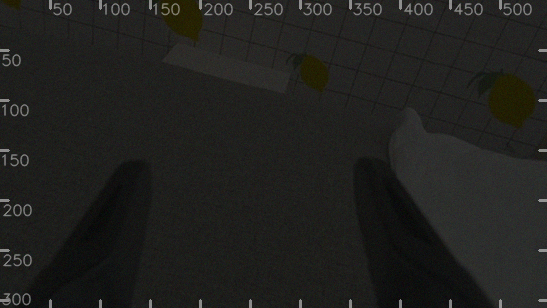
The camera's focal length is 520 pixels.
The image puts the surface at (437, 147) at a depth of 397 millimetres.
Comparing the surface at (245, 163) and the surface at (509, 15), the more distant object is the surface at (509, 15).
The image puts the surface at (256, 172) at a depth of 330 millimetres.
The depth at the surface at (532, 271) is 305 millimetres.
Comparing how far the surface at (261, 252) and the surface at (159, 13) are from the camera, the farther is the surface at (159, 13).
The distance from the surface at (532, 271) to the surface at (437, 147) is 119 millimetres.
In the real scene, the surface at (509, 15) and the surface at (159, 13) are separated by 589 millimetres, point to point.
